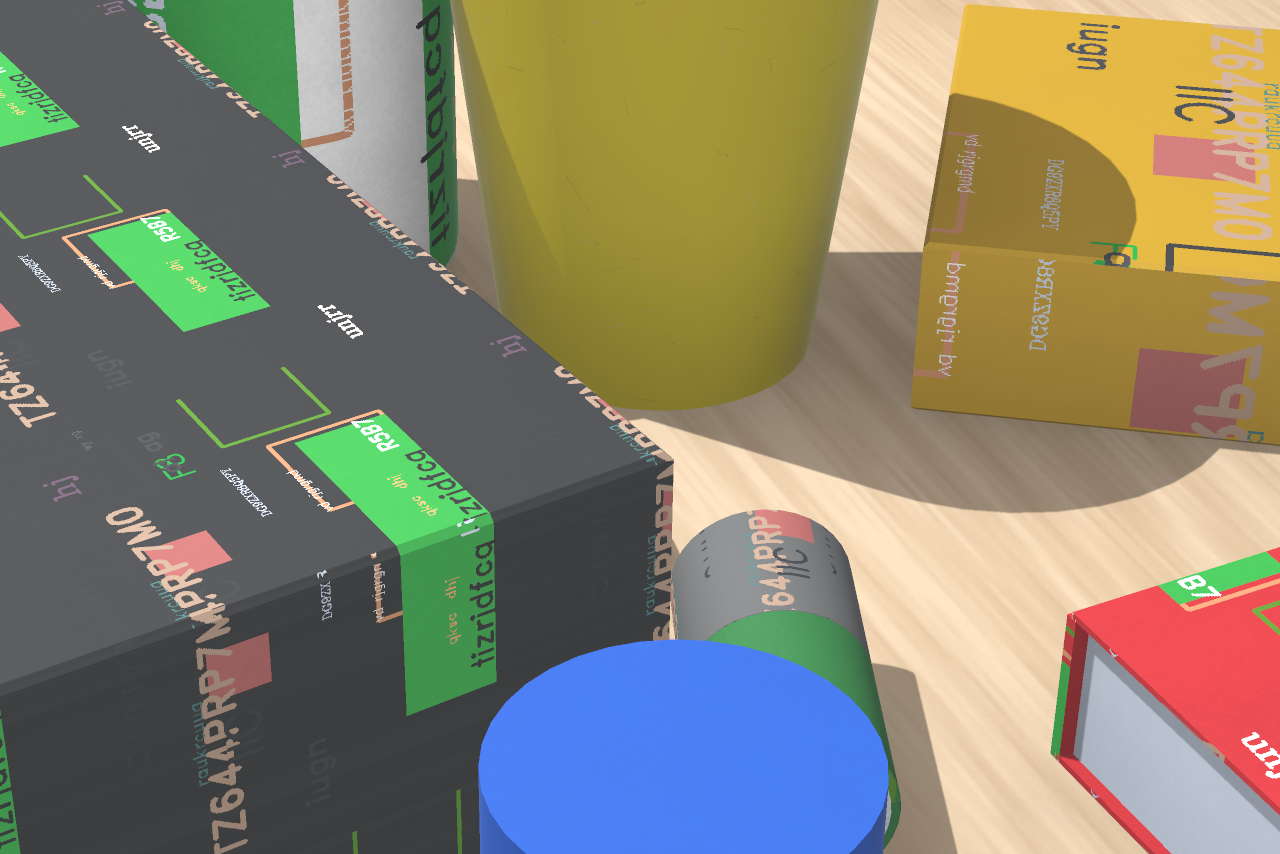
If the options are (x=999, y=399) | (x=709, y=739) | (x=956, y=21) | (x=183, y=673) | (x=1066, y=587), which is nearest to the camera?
(x=709, y=739)

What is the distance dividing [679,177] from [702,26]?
2.7 centimetres

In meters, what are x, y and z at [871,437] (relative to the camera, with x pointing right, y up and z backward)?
(0.038, -0.002, -0.449)

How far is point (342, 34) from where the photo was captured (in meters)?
0.439

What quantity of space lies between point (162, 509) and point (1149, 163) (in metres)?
0.229

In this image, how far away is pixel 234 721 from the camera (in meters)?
0.279

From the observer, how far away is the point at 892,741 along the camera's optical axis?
1.260 ft

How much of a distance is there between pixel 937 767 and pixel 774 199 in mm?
101

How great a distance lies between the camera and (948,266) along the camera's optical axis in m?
0.440

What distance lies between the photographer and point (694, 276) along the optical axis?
1.437 ft

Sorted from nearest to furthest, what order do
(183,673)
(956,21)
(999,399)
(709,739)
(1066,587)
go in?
(709,739), (183,673), (1066,587), (999,399), (956,21)

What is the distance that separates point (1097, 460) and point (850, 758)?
0.817 ft

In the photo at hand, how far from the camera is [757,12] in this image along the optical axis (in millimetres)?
410

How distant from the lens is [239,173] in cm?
34.8

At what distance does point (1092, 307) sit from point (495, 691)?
17.4 cm

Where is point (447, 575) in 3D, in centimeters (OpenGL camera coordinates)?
(-2.0, -1.5, -28.6)

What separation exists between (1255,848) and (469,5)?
0.577ft

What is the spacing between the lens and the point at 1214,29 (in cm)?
50.9

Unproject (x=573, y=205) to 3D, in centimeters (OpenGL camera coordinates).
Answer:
(-1.0, 3.5, -43.3)

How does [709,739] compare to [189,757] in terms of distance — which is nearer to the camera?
[709,739]

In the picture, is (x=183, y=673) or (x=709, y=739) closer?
(x=709, y=739)

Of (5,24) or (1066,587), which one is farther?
(1066,587)

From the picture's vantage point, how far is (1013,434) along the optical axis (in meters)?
0.451
